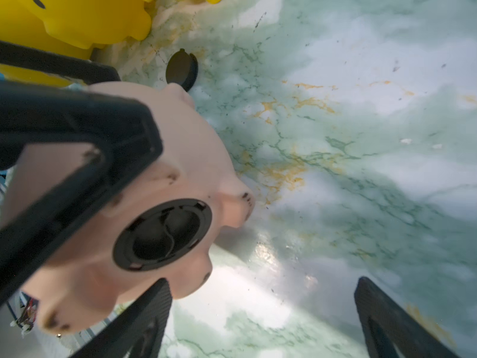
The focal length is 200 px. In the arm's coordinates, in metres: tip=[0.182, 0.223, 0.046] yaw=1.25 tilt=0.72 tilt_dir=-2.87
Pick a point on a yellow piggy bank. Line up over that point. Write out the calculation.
Yellow piggy bank: pixel (84, 23)
Spot straight below the gripper: (285, 266)
Error right in the image ≈ -0.165 m
Error up in the image ≈ 0.181 m
Image right, in the arm's axes = (cos(yaw), sin(yaw)) = (cos(1.25), sin(1.25)) = (0.315, 0.949)
Image up, in the arm's axes = (-sin(yaw), cos(yaw)) = (-0.949, 0.315)
Move = error right * image right + error up * image up = -0.165 * (0.315, 0.949) + 0.181 * (-0.949, 0.315) = (-0.224, -0.100) m
New position = tip + move = (0.182, 0.223) + (-0.224, -0.100) = (-0.042, 0.123) m
Length of the move = sqrt((-0.224)^2 + (-0.100)^2) = 0.245 m
Lined up to begin with (within 0.02 m)? 0.245 >= 0.02, so no
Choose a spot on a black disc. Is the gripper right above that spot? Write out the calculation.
Black disc: pixel (182, 71)
Spot straight below the gripper: (285, 266)
Error right in the image ≈ -0.092 m
Error up in the image ≈ 0.146 m
Image right, in the arm's axes = (cos(yaw), sin(yaw)) = (cos(1.25), sin(1.25)) = (0.315, 0.949)
Image up, in the arm's axes = (-sin(yaw), cos(yaw)) = (-0.949, 0.315)
Move = error right * image right + error up * image up = -0.092 * (0.315, 0.949) + 0.146 * (-0.949, 0.315) = (-0.168, -0.041) m
New position = tip + move = (0.182, 0.223) + (-0.168, -0.041) = (0.014, 0.182) m
Length of the move = sqrt((-0.168)^2 + (-0.041)^2) = 0.173 m
Lined up (within 0.02 m)? 0.173 >= 0.02, so no
